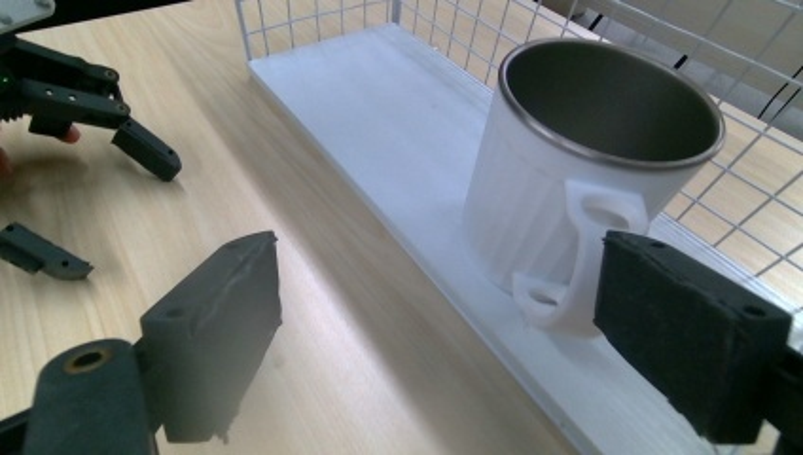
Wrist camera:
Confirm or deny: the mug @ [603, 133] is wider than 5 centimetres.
yes

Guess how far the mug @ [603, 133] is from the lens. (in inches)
8.2 inches, roughly.

